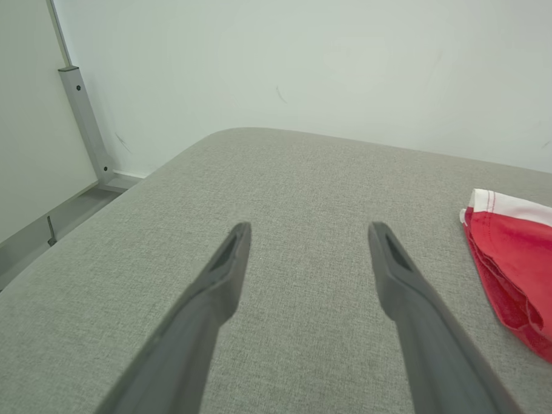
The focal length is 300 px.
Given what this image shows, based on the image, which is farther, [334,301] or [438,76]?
[438,76]

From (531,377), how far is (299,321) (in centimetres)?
15.0

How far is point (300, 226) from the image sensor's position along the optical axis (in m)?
0.274

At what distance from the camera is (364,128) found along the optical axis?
24.30 inches

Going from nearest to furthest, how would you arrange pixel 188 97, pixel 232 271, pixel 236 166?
pixel 232 271 → pixel 236 166 → pixel 188 97

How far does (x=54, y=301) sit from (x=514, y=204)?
15.06 inches

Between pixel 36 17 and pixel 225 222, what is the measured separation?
0.672 metres

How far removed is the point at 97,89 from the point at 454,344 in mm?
900

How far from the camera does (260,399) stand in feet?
0.577

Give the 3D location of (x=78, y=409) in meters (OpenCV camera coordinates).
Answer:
(-0.115, 0.118, 0.180)

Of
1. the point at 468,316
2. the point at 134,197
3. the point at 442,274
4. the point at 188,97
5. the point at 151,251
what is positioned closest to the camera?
the point at 468,316

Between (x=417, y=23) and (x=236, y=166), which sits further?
(x=417, y=23)

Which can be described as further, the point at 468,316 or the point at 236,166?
the point at 236,166

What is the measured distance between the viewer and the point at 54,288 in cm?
24.5

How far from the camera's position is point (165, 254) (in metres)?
0.260

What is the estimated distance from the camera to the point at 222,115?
0.697 meters

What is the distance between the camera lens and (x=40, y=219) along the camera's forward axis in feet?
2.364

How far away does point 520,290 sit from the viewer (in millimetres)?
197

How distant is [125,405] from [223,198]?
268mm

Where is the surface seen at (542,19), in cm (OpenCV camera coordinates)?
(44.2, -31.4, 43.0)

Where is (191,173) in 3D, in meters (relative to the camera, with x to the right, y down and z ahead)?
(-0.103, -0.041, 0.375)

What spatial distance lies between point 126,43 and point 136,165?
31.7cm

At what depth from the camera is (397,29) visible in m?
0.503
